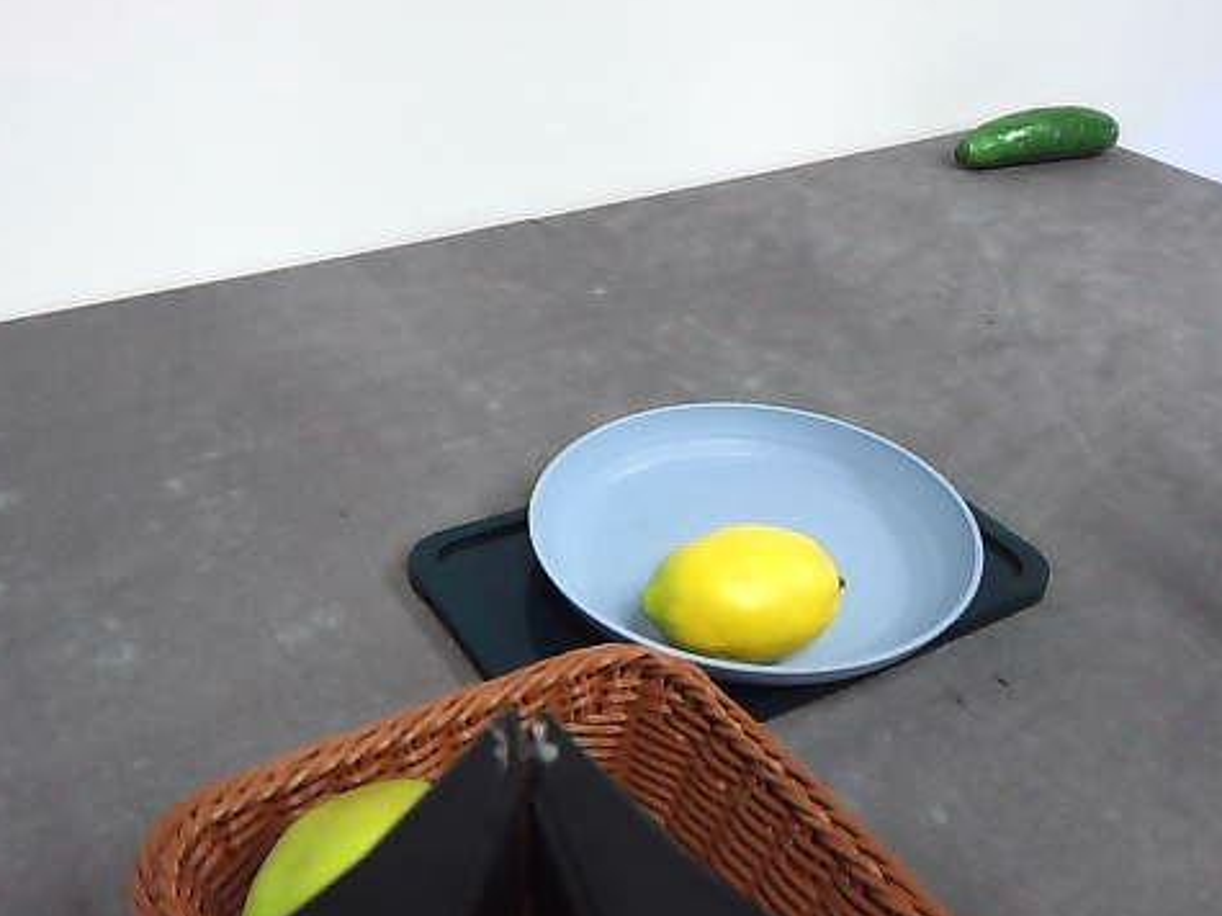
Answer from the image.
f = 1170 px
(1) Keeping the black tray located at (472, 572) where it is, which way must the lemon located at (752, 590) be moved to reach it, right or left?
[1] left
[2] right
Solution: 1
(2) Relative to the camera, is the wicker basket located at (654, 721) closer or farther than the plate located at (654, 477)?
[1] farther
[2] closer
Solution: 2
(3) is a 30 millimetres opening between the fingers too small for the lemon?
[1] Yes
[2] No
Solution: 1
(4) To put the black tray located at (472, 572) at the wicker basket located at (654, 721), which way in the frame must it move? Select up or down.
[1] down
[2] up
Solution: 1
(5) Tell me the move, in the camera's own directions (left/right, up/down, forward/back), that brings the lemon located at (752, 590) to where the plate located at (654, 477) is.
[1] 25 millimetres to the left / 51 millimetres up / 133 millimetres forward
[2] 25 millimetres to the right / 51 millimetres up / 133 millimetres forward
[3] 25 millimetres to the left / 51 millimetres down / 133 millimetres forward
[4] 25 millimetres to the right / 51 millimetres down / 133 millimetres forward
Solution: 1
